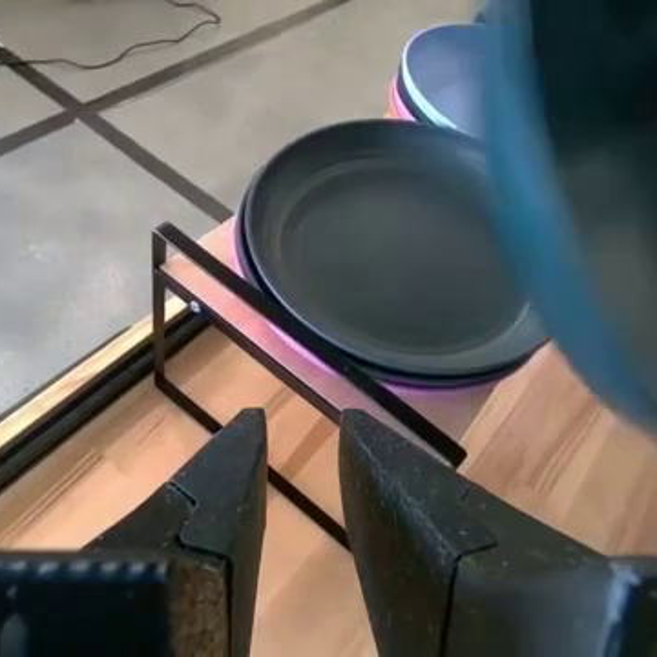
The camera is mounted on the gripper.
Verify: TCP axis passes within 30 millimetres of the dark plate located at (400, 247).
No

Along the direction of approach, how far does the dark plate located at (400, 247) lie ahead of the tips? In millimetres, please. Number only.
251

